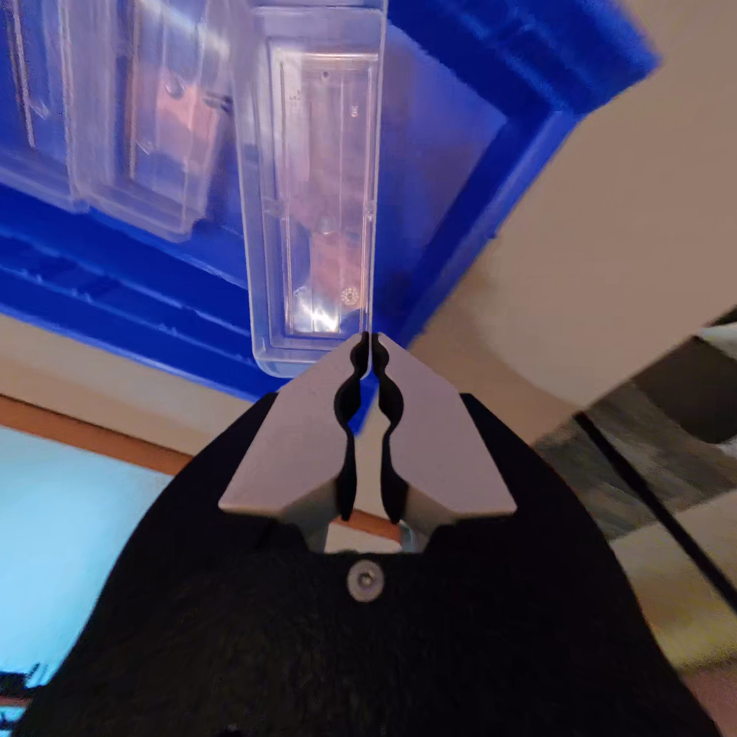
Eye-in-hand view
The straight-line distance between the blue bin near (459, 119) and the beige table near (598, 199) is 11.4 cm.
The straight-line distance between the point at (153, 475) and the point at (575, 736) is 43.9 cm.
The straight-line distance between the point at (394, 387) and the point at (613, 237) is 24.3 cm.
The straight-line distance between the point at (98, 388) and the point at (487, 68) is 41.1 cm.
